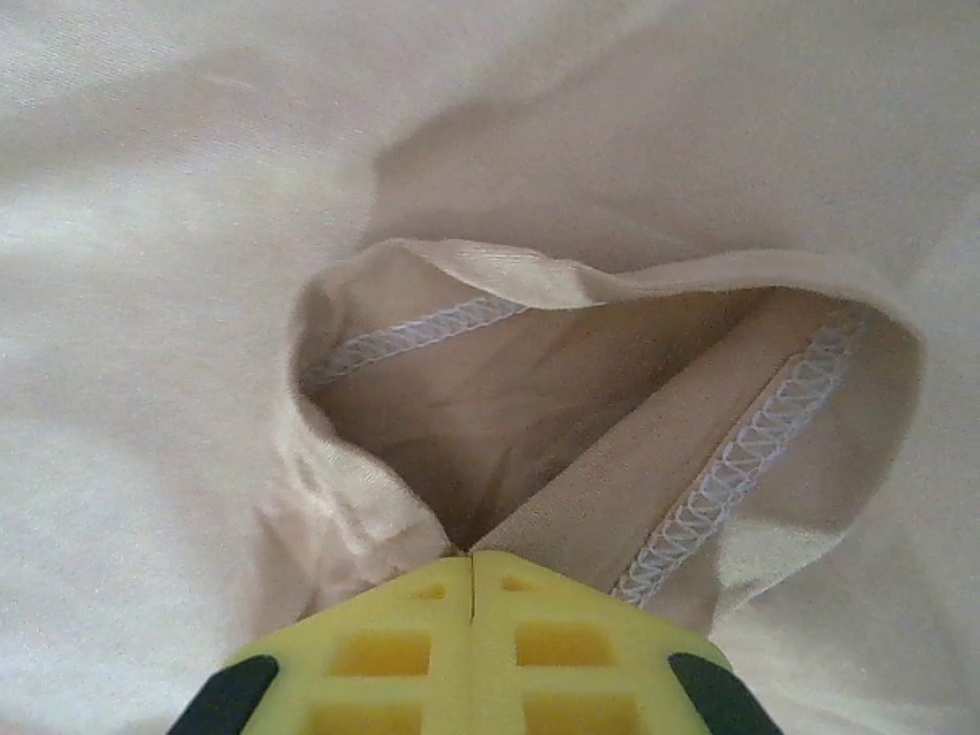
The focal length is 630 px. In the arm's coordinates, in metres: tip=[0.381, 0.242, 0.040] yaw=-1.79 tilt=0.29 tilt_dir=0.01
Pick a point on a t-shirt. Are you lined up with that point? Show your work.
T-shirt: pixel (593, 364)
Spot straight below the gripper: (478, 530)
Offset right in the picture ≈ 0.020 m
Offset up in the picture ≈ 0.030 m
Picture right, in the arm's axes = (cos(yaw), sin(yaw)) = (cos(-1.79), sin(-1.79)) = (-0.217, -0.976)
Picture up, in the arm's axes = (-sin(yaw), cos(yaw)) = (0.976, -0.217)
Move = offset right · picture right + offset up · picture up = 0.020 · (-0.217, -0.976) + 0.030 · (0.976, -0.217) = (0.025, -0.026) m
Target = tip + move = (0.381, 0.242) + (0.025, -0.026) = (0.406, 0.216) m
Length of the move = √(0.025² + (-0.026)²) = 0.036 m
Lined up (within 0.02 m)? 0.036 ≥ 0.02, so no
